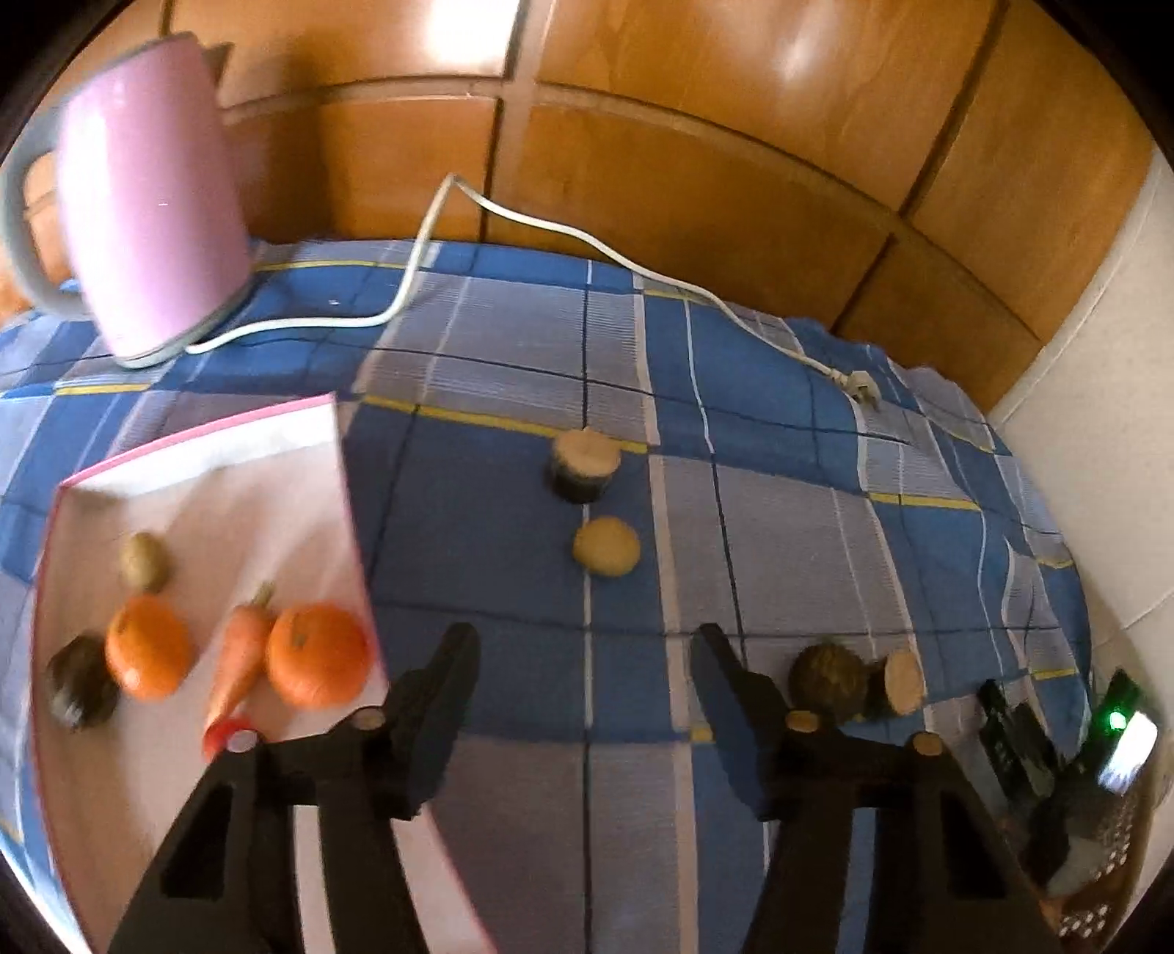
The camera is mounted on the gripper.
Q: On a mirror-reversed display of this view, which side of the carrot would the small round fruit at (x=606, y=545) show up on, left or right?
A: Left.
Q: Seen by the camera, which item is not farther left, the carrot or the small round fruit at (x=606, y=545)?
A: The small round fruit.
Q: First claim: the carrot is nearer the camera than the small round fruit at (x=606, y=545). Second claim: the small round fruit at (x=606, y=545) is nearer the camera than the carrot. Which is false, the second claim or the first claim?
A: The second claim.
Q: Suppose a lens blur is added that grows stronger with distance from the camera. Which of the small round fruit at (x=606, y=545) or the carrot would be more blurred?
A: The small round fruit.
